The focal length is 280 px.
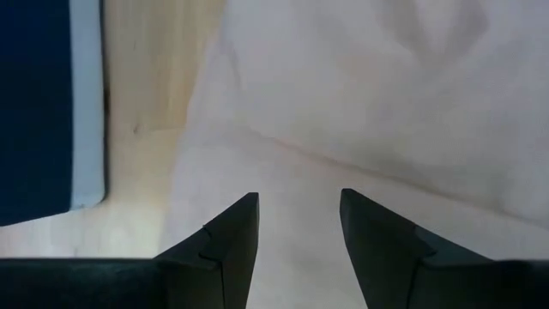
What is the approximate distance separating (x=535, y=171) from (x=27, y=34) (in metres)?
0.281

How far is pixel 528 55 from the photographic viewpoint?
0.099m

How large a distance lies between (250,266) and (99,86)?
20.4cm

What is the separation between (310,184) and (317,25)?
7.9 cm

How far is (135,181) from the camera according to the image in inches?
7.79

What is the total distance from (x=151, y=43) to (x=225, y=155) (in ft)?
0.341

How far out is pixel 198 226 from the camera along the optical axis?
168 mm

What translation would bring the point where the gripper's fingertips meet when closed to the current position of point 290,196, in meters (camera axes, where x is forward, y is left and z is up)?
(0.031, 0.003, 0.000)

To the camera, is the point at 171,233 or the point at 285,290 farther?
the point at 171,233

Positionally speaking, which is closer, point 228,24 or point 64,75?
point 228,24

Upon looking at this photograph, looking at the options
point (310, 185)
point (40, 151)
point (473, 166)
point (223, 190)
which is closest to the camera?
point (473, 166)

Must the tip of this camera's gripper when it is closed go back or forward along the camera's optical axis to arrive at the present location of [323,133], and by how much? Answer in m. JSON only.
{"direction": "forward", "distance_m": 0.024}

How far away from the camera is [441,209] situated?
0.110m

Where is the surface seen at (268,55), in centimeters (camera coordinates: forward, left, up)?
(15.0, 0.5, 5.5)

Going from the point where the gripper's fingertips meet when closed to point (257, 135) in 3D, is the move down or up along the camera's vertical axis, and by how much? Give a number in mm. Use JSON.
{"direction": "up", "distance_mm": 31}

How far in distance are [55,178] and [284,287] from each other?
0.179 m

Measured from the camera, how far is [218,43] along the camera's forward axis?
0.544 feet

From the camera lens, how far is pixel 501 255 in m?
0.101

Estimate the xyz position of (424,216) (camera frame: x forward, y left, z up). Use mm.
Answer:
(113, -60, -24)

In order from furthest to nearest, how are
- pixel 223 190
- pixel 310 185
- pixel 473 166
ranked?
1. pixel 223 190
2. pixel 310 185
3. pixel 473 166

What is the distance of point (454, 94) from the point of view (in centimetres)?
11.0

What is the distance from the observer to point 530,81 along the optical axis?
0.099 m

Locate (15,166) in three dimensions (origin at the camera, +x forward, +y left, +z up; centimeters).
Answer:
(17.9, 17.1, -0.6)

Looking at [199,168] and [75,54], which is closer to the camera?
[199,168]

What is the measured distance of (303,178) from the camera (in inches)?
5.43

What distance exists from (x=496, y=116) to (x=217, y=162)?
0.133m

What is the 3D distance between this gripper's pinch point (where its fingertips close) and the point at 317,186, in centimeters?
2.7
